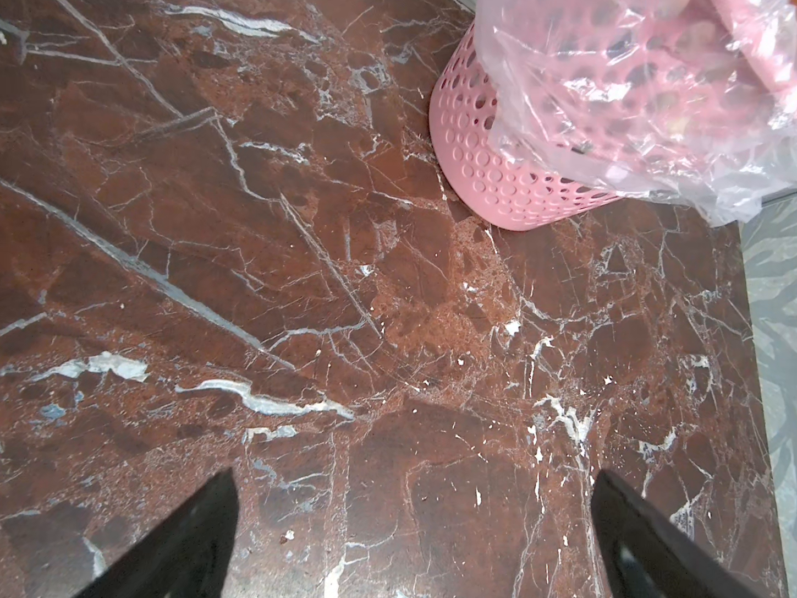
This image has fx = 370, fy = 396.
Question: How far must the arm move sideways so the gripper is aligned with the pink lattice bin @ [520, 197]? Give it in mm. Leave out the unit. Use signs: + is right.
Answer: +102

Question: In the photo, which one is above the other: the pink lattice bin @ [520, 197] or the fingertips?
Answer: The pink lattice bin @ [520, 197]

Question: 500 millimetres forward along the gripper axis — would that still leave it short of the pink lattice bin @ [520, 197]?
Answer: Nope

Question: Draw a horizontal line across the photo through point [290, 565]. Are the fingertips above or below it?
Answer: Above

